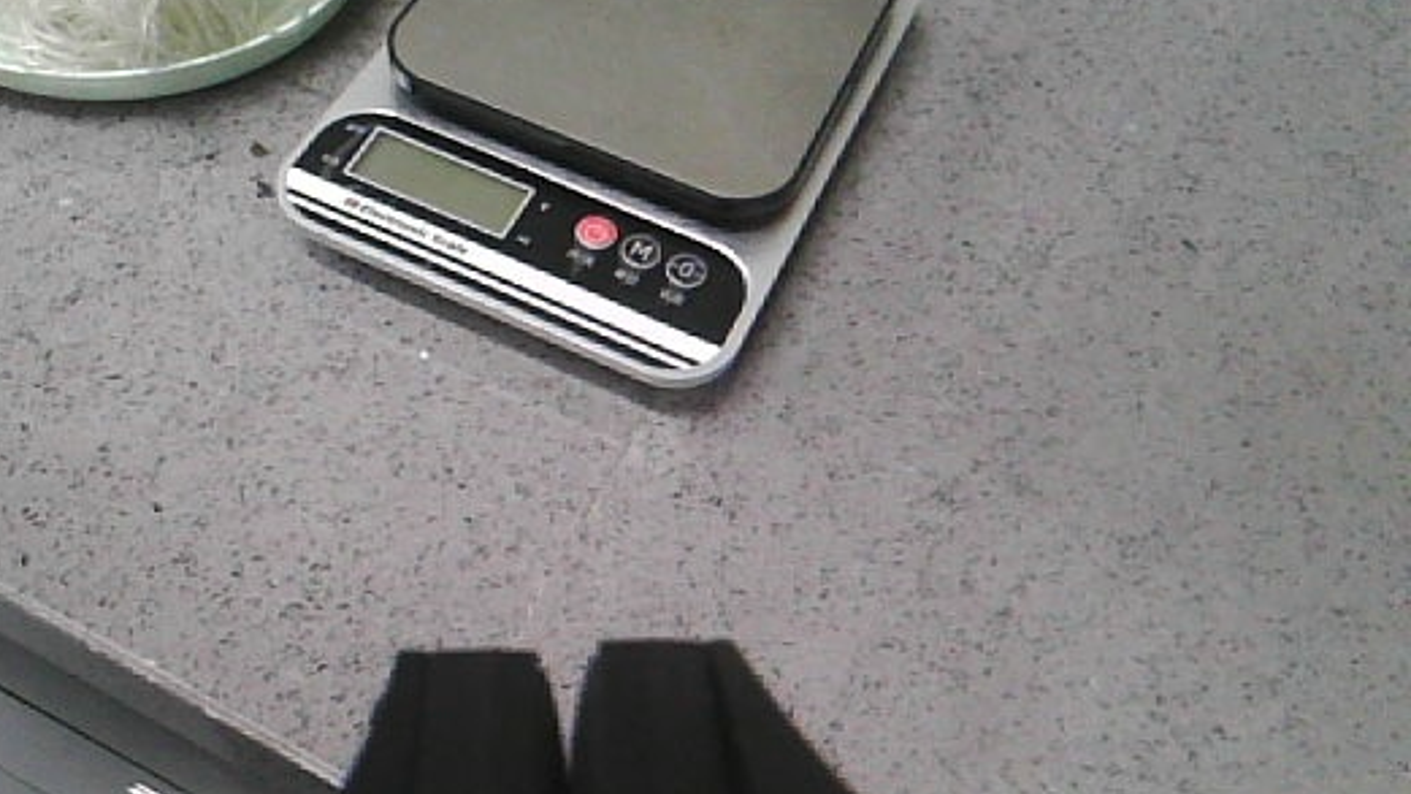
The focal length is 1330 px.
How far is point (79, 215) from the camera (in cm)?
41.4
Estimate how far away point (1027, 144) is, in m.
0.45
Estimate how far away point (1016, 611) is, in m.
0.35
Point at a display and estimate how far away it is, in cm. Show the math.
Position in the image: (429, 177)
Endpoints: (361, 152), (517, 214)
Span in pixels = √((517 - 361)² + (214 - 152)²) = 168 px
Actual span ≈ 5.3 cm
Distance from the camera = focal length · actual span / span in pixels = 1330 · 5.3 / 168 = 42.0 cm
